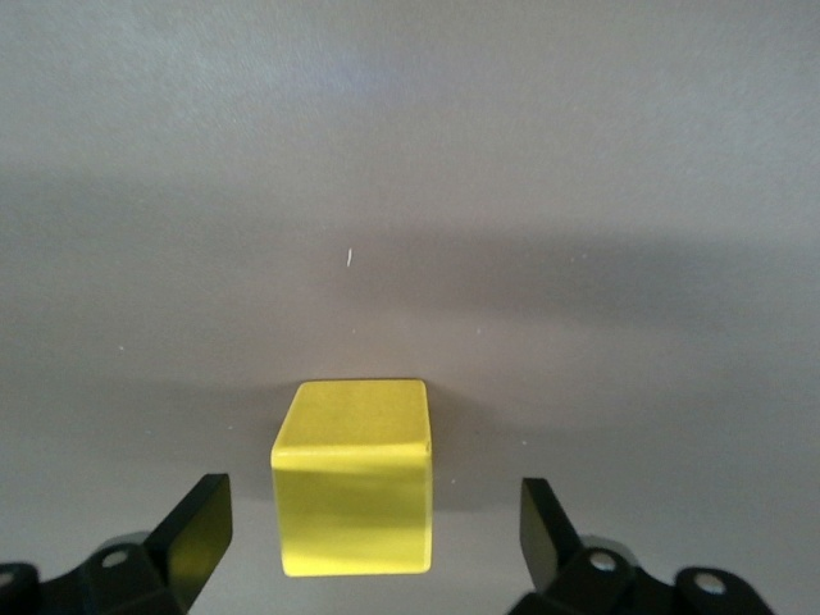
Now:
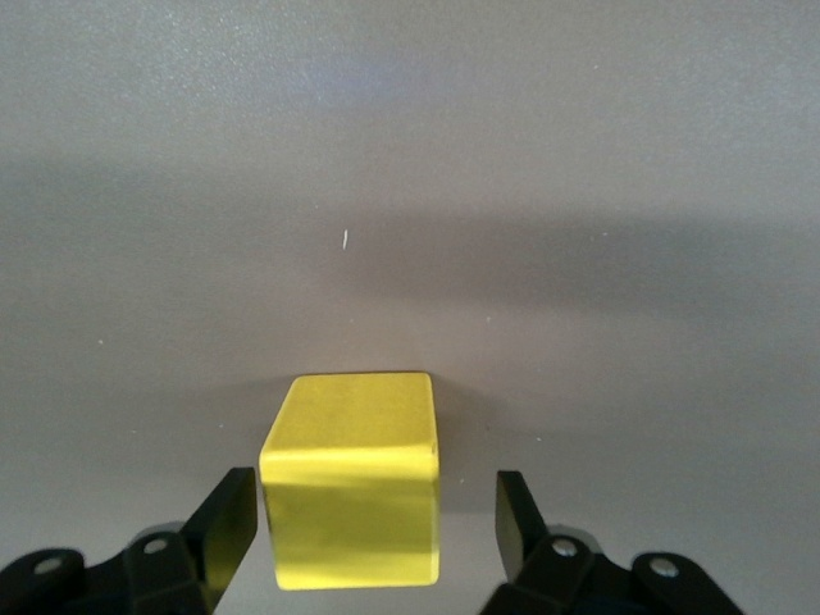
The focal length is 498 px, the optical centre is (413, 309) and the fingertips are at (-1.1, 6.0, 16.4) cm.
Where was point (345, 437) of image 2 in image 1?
[347, 436]
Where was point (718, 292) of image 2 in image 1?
[686, 309]
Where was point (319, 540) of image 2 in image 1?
[322, 530]
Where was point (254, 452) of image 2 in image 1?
[263, 451]
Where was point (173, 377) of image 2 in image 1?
[187, 381]
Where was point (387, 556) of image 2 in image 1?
[384, 546]
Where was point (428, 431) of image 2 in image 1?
[423, 431]
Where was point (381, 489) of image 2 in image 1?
[378, 484]
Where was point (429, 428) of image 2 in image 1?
[424, 429]
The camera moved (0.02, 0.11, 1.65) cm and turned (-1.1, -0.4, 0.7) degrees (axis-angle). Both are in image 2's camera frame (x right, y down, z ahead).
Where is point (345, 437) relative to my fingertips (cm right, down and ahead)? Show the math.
Match in image 1: (347, 436)
Lens distortion: small
Corrected for the turn = (347, 436) rotated by (1.1, 0.4, -0.7) degrees = (352, 427)
Disparity in y = 427 − 437 = -10 px
Pixels from centre = 427 − 309 = 118 px
Depth = (focal length × move down − pixels from centre × move ahead) / disparity = (498 × 0.11 − 118 × 1.65) / (-10) = (54.78 − 194.7) / (-10) = -139.92 / (-10) = 14.0 cm
Right of the camera = (x − centre x) × depth / focal length = (345 − 413) × 14.0 / 498 = -1.9 cm
Down from the camera = (y − centre y) × depth / focal length = (437 − 309) × 14.0 / 498 = 3.6 cm
Offset = (right, down, depth) − fingertips = (-1.9, 3.6, 14.0) − (-1.1, 6.0, 16.4) = (-0.8, -2.4, -2.4) cm
Between the fingers? no
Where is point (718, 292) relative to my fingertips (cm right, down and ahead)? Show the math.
Match in image 1: (686, 309)
Lens distortion: small
Corrected for the turn = (686, 309) rotated by (1.1, 0.4, -0.7) degrees = (691, 296)
Disparity in x = 691 − 718 = -27 px
Pixels from centre = 691 − 413 = 278 px
Depth = (focal length × move right − pixels from centre × move ahead) / disparity = (498 × 0.02 − 278 × 1.65) / (-27) = (9.96 − 458.7) / (-27) = -448.74 / (-27) = 16.6 cm
Right of the camera = (x − centre x) × depth / focal length = (718 − 413) × 16.6 / 498 = 10.2 cm
Down from the camera = (y − centre y) × depth / focal length = (292 − 309) × 16.6 / 498 = -0.6 cm
Offset = (right, down, depth) − fingertips = (10.2, -0.6, 16.6) − (-1.1, 6.0, 16.4) = (11.3, -6.6, 0.2) cm
Between the fingers? no
